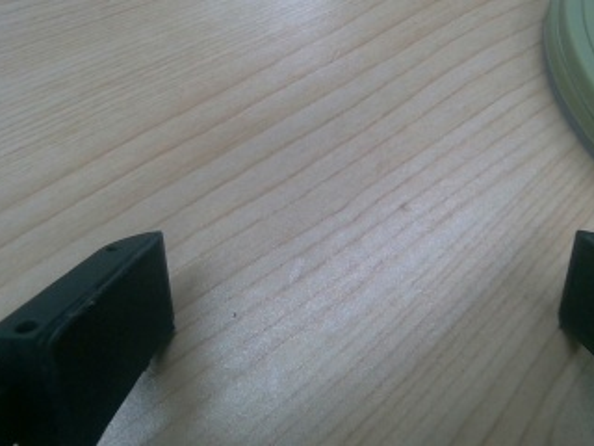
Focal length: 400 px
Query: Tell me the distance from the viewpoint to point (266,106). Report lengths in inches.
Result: 5.0 inches.
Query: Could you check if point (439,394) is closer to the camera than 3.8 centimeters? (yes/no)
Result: no
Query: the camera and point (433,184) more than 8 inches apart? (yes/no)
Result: no
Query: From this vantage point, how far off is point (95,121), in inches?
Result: It's 5.0 inches away.
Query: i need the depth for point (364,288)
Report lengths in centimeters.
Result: Its depth is about 9.9 centimeters.
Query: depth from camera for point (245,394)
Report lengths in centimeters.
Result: Looks like 9.0 centimeters.
